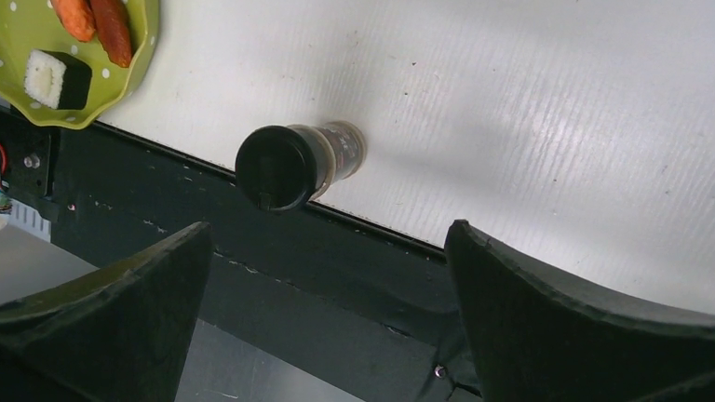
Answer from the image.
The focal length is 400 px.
In photo terms, if a rope tied to the sushi roll is pulled leftwards, does the sushi roll move away from the centre or toward the centre?
A: away from the centre
B: toward the centre

A

After mirroring the image horizontally, which of the two has the smaller x coordinate, the sushi roll or the metal lid?
A: the sushi roll
B: the metal lid

B

To spot the green plate at (15, 27) near the beginning of an edge-to-edge sweep of the photo, should the sweep begin at the left or right edge?
A: right
B: left

B

Under the convention that brightness falls off with distance from the lens in a depth image, which object shows up more brightly, the metal lid or the sushi roll?
A: the sushi roll
B: the metal lid

B

If the lens is focused on the metal lid, should I tell the photographer to turn the focus nearer or farther to sharpen the sushi roll?
A: farther
B: nearer

A

